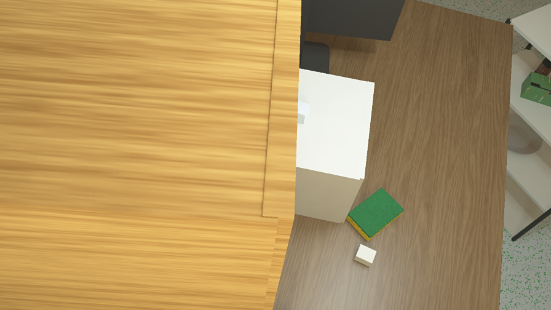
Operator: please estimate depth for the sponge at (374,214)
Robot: 1053 millimeters
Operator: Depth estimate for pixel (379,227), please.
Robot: 1036 millimeters
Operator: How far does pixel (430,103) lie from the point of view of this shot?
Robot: 1278 millimeters
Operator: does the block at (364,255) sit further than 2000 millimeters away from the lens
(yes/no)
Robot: no
